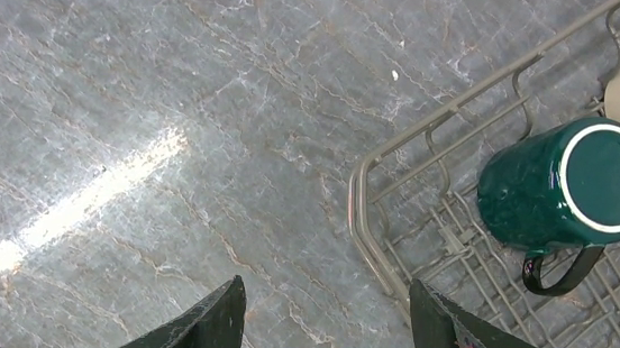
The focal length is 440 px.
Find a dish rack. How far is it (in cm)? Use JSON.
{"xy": [413, 218], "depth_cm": 35.0}
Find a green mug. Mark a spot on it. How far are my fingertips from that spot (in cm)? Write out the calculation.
Where the fingertips would meet: at (327, 292), depth ≈ 14.9 cm
Green mug: at (575, 185), depth ≈ 26.9 cm
Ahead = object depth - fingertip depth = 26.9 - 14.9 = 12.0 cm
Right of the fingertips ≈ 15.2 cm
Down from the fingertips ≈ -4.9 cm
Distance = √(ahead² + right² + down²) = √(12.0² + 15.2² + (-4.9)²) = 20.0 cm
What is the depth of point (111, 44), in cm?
31.7
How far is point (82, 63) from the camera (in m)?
0.31
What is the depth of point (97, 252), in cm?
31.0
